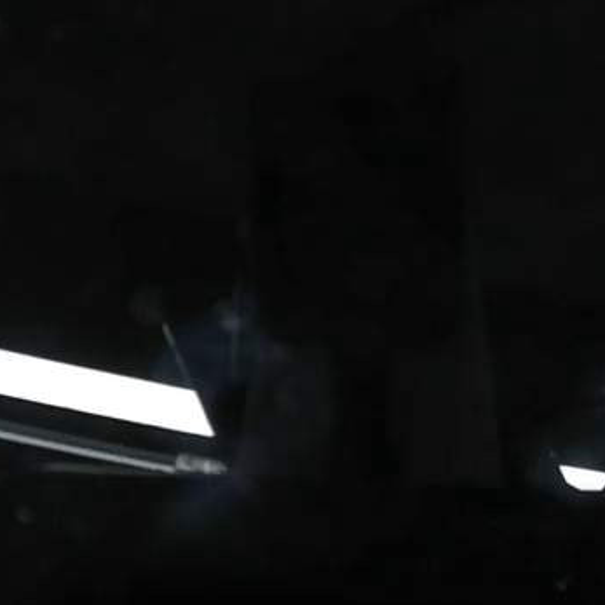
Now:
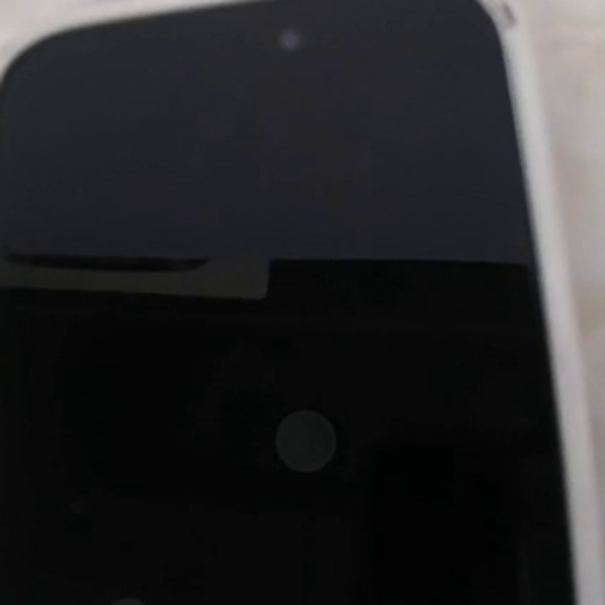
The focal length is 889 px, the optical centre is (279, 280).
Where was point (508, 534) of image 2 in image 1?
out of view
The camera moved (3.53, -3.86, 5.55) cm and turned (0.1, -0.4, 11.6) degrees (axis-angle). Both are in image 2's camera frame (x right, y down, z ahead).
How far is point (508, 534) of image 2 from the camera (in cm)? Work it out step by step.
Same point in image 1: out of view, so can't triangulate
Depth ≈ 10.4 cm
